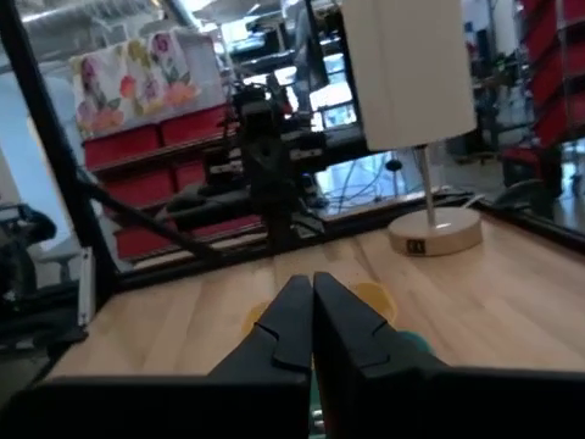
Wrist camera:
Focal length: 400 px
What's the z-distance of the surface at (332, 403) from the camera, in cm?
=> Roughly 8.0 cm from the viewpoint.
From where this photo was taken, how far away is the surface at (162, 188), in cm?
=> The camera is 267.0 cm from the surface at (162, 188).
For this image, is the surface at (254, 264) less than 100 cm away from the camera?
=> Yep
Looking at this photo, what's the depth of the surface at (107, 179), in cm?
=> Close to 261.1 cm.
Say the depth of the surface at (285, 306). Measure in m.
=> Looks like 0.084 m.
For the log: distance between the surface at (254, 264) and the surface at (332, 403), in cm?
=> Somewhere around 67.8 cm.
